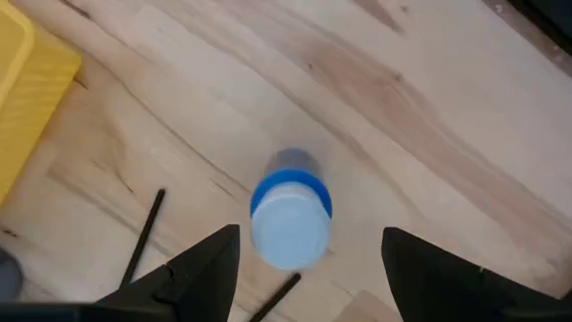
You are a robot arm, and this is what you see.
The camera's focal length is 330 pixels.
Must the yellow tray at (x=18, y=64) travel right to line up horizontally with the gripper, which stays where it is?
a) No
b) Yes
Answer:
b)
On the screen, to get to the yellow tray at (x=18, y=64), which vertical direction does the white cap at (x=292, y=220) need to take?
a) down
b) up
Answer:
b)
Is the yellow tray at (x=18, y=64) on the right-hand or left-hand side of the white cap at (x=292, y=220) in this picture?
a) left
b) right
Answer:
a)
